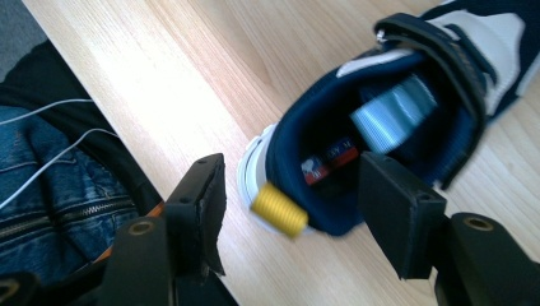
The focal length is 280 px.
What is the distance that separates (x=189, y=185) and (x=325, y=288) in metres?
0.168

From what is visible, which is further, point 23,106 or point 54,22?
point 23,106

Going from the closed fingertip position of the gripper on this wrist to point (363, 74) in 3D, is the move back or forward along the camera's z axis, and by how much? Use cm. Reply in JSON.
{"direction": "forward", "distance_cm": 3.2}

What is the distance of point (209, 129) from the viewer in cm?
21.7

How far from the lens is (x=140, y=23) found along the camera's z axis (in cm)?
22.5

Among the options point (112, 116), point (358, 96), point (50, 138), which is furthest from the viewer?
point (50, 138)

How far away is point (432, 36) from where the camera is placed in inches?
5.33

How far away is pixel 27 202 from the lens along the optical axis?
21.0cm

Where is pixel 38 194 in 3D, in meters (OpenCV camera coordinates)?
(-0.186, 0.034, 0.221)

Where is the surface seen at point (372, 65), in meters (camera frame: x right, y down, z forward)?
(0.053, -0.045, 0.142)

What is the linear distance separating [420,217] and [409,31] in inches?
4.41

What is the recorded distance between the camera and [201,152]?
0.216 meters

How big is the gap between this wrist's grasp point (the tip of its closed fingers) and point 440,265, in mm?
59

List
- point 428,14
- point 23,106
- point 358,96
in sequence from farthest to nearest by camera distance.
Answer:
point 23,106
point 428,14
point 358,96

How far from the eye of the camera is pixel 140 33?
22.5cm

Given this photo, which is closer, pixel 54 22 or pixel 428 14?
pixel 428 14

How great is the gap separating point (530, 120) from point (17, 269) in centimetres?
37.4

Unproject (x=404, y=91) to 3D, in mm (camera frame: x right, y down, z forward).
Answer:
(73, -33, 149)

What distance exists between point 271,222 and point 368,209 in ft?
0.230

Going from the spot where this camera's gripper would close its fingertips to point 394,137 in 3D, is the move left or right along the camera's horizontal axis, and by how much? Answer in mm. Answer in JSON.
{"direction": "right", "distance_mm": 56}

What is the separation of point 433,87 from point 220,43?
0.154 meters

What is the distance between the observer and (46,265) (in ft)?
0.667

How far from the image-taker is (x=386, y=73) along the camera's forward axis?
0.145 metres

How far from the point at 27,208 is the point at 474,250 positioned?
0.891 ft

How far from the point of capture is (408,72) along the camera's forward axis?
15.0cm

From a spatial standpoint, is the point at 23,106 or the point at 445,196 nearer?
the point at 445,196

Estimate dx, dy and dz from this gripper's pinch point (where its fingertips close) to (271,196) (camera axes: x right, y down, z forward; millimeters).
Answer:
(-8, 18, 39)
